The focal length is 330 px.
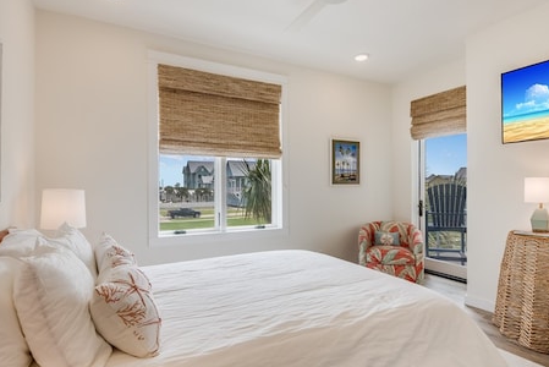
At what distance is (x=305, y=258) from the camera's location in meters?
2.53

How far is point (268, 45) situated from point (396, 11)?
1344 mm

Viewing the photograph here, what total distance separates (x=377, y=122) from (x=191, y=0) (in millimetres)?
3142

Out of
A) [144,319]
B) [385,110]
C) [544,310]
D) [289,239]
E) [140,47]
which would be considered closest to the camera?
[144,319]

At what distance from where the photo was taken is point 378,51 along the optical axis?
12.3 ft

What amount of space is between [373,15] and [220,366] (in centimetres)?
300

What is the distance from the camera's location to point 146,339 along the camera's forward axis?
1.16 metres

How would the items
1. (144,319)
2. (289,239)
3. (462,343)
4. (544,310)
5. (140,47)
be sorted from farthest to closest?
(289,239) → (140,47) → (544,310) → (462,343) → (144,319)

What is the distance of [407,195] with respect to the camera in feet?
15.5

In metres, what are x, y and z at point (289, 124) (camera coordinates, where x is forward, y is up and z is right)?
(4.02, 0.74, 0.18)

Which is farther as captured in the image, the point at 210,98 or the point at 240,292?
the point at 210,98

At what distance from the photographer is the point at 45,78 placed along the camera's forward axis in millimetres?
2795

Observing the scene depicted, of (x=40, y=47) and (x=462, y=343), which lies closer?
(x=462, y=343)

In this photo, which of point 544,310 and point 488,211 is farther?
point 488,211

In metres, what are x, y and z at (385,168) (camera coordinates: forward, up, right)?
(4.91, 0.24, 1.68)

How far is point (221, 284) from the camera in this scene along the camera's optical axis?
77.2 inches

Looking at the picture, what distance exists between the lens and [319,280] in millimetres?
2009

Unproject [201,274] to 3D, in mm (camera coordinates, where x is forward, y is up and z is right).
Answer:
(2147, -597, -483)

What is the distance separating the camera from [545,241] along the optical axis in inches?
102

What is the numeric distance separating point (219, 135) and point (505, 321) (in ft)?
10.5

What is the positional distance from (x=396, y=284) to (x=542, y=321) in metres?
1.57

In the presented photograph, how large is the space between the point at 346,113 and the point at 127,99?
2804 mm

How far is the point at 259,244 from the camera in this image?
12.5 ft
